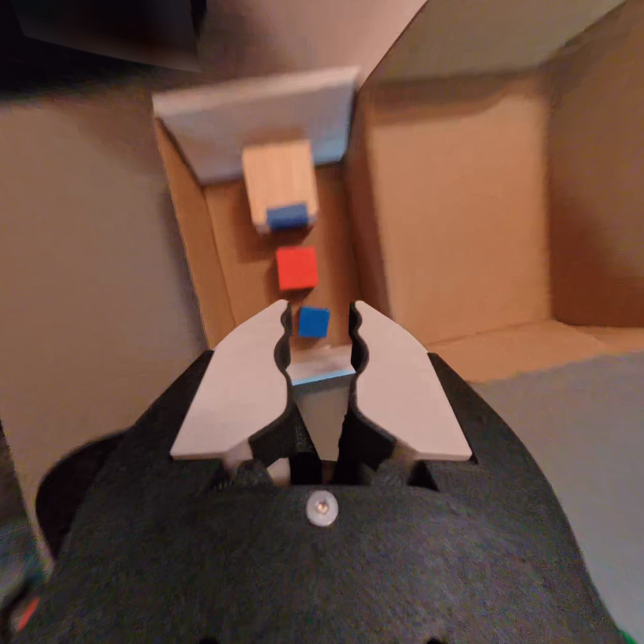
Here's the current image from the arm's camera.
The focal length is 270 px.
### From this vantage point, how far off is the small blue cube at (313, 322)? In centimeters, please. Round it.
roughly 19 cm

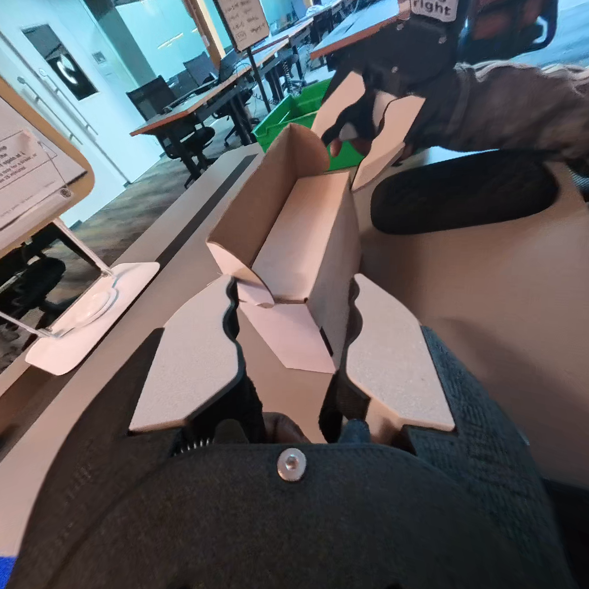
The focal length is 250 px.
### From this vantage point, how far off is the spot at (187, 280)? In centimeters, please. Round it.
roughly 40 cm

